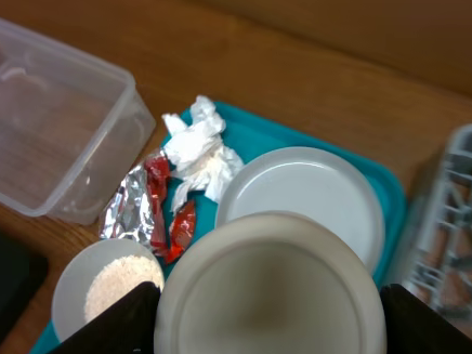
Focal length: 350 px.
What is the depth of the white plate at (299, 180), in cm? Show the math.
Real size ≈ 17.6 cm
Opposite edges: (235, 177), (383, 223)
Size in the image = √((383 − 235)² + (223 − 177)²) = 155 px
Distance from the camera = focal length × real size / size in the image = 350 × 17.6 / 155 = 39.7 cm
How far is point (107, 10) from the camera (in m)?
0.57
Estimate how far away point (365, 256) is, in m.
0.38
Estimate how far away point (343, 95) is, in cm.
47.0
